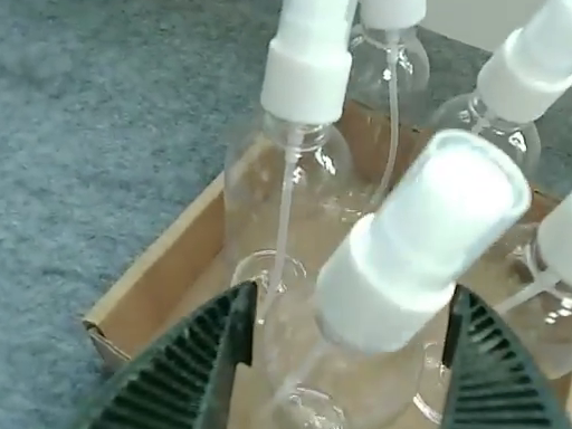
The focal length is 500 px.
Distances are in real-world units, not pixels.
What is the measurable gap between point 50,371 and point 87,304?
0.029m

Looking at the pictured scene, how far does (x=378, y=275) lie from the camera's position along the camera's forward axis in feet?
0.289

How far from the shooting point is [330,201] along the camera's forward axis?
0.155 meters

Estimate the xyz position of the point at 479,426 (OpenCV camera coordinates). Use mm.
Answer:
(31, 34, 81)

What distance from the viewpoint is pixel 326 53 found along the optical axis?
123mm

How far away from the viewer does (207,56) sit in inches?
12.41

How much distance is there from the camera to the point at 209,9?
1.128 ft

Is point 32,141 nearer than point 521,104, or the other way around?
point 521,104

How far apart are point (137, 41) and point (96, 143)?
8.8 centimetres

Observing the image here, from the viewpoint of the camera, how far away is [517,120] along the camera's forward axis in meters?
0.148

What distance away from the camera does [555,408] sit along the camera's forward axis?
82 mm

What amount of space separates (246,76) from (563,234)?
9.02 inches

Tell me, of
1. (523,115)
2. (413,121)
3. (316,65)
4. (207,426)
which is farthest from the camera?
(413,121)

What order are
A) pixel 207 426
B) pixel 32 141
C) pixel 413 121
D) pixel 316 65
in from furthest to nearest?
pixel 32 141 > pixel 413 121 > pixel 316 65 > pixel 207 426

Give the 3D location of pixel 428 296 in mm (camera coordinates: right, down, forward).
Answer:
(25, 14, 88)

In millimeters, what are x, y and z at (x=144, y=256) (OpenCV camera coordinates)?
(-50, 15, 182)

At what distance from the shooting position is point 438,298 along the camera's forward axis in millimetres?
90

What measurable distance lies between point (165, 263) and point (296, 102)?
0.089 meters

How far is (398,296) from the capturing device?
8.7 centimetres

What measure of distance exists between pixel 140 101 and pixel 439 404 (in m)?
0.217

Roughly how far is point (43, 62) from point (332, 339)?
271 mm

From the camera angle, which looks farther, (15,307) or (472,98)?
(15,307)

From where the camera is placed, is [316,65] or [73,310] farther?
[73,310]
